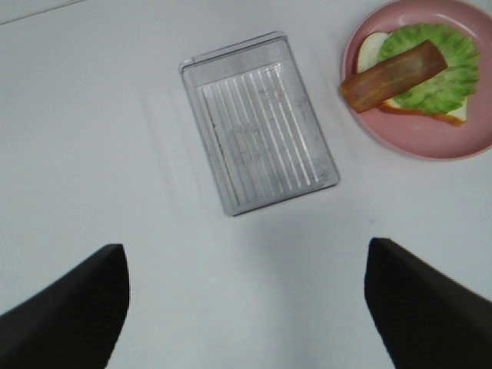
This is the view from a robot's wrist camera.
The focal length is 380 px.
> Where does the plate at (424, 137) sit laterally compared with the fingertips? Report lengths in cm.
Right 21.8cm.
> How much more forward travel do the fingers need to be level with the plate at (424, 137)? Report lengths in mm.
330mm.
